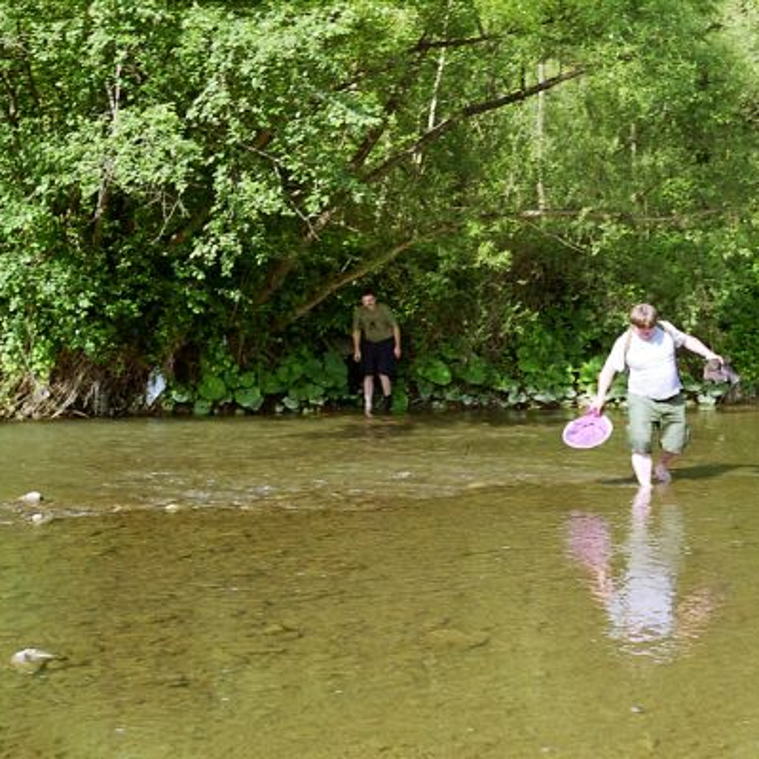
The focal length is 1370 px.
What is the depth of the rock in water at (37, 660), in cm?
708.2
